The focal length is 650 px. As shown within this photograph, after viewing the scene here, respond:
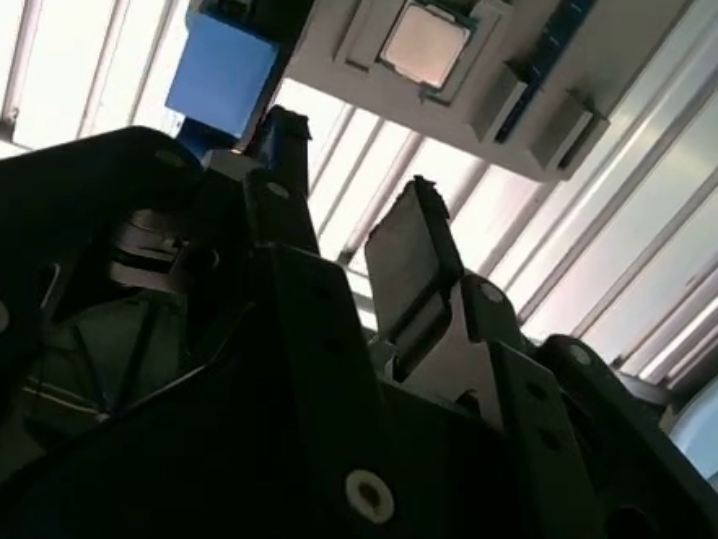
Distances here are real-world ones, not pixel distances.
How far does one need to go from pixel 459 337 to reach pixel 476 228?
271 mm

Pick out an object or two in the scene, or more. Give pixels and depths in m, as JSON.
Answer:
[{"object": "small chip", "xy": [424, 44], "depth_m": 0.292}]

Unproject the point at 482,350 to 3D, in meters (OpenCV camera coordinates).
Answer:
(0.019, 0.012, 0.103)

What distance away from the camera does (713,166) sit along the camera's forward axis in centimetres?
36.0

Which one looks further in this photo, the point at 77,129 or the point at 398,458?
the point at 77,129

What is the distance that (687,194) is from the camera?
0.37 m

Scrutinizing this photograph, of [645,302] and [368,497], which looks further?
[645,302]

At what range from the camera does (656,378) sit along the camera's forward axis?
1.494 feet

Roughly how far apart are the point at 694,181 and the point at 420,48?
0.18 metres

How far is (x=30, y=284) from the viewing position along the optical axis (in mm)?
71

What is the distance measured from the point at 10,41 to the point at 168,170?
0.26m

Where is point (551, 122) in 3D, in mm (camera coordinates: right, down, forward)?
(95, -73, 326)

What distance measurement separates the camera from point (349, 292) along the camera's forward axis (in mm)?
93

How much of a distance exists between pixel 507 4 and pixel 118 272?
241 mm

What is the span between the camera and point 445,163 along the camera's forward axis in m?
0.35

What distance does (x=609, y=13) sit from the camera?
0.30m

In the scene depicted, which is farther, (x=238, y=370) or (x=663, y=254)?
(x=663, y=254)

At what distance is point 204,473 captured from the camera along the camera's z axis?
6.8 centimetres
